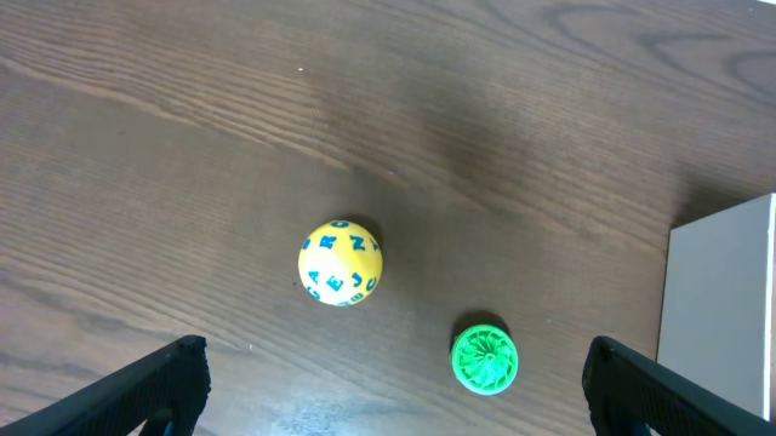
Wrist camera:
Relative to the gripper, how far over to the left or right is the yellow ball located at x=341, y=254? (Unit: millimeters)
left by 36 millimeters

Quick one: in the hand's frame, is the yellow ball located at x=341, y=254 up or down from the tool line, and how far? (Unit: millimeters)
down by 78 millimeters

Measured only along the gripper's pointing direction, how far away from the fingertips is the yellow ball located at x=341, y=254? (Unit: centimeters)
17.5 centimeters

